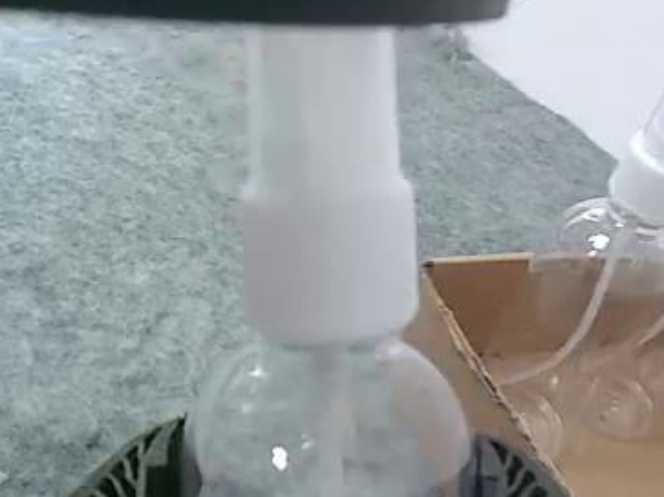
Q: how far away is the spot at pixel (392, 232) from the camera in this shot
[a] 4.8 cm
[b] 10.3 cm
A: [b] 10.3 cm
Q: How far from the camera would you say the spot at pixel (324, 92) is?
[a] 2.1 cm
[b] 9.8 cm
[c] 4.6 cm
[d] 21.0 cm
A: [b] 9.8 cm
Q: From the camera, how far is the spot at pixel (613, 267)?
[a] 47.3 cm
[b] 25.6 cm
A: [b] 25.6 cm
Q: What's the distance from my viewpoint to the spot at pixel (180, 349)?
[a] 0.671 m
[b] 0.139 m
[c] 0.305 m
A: [c] 0.305 m
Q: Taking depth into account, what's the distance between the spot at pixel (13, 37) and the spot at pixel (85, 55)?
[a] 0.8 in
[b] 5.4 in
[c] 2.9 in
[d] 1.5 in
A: [d] 1.5 in
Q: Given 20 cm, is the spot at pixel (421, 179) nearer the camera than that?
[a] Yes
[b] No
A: [b] No
